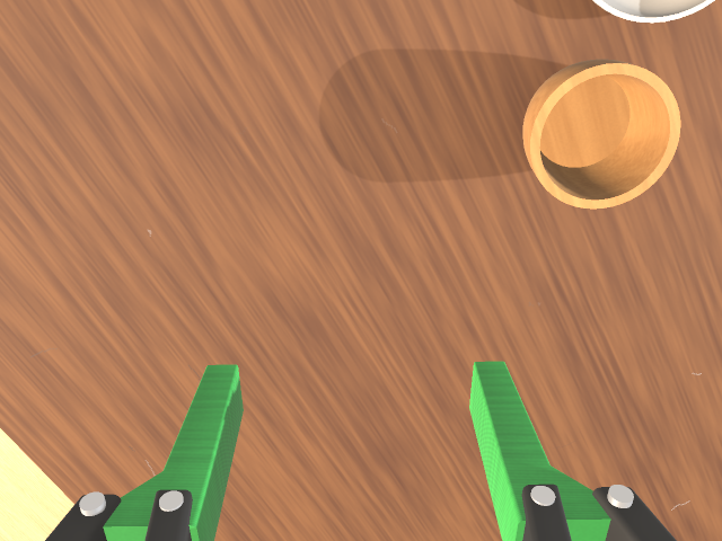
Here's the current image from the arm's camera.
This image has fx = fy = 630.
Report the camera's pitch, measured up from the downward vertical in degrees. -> 26
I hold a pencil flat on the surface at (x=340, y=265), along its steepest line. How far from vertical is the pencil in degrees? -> 90
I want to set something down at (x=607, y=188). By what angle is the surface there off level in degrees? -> 87
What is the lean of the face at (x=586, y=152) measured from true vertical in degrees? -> 90
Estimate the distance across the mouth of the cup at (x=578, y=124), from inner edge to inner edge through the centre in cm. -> 4.0
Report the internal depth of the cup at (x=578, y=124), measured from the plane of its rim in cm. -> 2.5
